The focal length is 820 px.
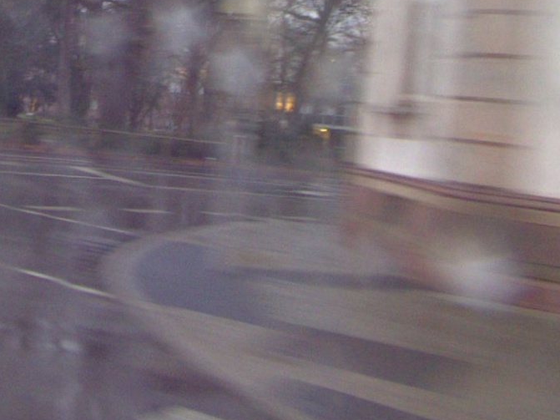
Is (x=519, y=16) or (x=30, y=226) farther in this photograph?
(x=30, y=226)

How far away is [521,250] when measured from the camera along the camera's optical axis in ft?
28.8

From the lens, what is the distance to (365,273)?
31.8ft

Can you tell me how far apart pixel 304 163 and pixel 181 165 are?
7.26 meters

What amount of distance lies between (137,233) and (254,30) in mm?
3903

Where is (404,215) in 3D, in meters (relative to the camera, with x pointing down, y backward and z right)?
(0.03, -10.83, 1.46)

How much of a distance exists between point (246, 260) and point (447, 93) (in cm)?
286

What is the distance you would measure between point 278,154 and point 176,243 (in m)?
23.2

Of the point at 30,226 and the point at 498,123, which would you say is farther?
the point at 30,226

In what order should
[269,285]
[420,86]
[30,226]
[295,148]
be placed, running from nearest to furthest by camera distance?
[269,285] → [30,226] → [420,86] → [295,148]

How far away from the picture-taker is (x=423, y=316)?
7864mm

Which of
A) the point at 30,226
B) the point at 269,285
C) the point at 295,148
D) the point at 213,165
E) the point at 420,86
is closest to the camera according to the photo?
the point at 269,285

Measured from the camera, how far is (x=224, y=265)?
8794 millimetres

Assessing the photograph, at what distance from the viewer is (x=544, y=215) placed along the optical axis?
8.74 m

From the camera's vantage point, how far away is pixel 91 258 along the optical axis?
887cm

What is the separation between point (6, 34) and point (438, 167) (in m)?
63.1

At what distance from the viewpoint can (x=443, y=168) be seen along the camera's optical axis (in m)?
9.29

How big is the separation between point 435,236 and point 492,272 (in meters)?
0.70

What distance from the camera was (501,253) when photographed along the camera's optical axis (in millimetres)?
8823

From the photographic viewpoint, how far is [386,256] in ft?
35.4

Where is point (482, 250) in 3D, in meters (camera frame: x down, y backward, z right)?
(0.35, -8.89, 1.93)

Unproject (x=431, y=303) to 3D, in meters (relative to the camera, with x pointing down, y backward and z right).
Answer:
(0.83, -8.51, 1.37)
